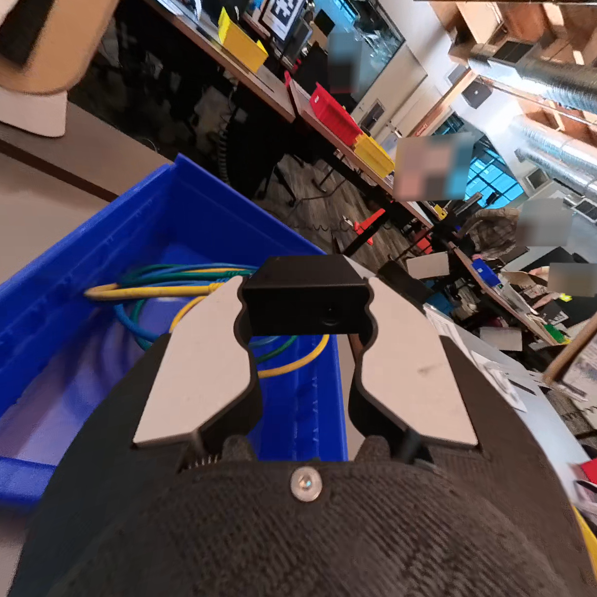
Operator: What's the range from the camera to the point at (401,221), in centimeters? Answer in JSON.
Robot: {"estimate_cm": 190.8}
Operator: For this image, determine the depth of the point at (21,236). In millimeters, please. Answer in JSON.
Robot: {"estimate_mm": 246}
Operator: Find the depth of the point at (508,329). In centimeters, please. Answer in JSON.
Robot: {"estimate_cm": 325.0}
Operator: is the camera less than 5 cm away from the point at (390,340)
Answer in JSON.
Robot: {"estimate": false}
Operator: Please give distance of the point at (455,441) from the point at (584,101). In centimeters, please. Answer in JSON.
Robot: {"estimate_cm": 497.2}
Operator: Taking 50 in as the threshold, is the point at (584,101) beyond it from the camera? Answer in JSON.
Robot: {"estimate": true}
